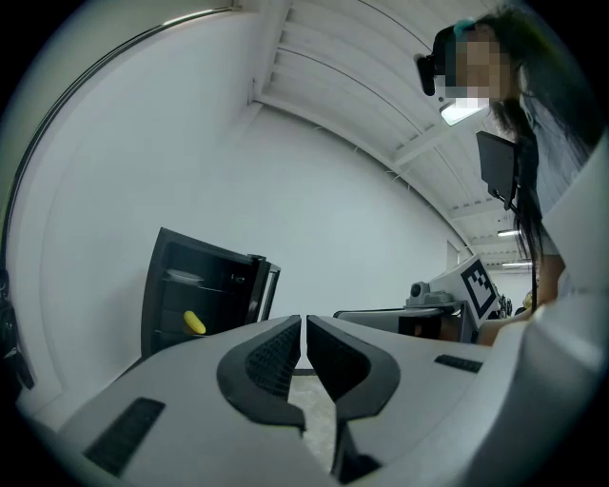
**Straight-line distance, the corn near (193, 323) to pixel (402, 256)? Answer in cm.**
221.6

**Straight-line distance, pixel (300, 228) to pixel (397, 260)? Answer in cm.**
135.9

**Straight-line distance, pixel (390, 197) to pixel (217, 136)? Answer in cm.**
215.0

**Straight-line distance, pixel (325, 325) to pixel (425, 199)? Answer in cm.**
310.9

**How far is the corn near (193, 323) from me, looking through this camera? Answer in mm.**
474

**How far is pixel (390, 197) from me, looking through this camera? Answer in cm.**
178.6

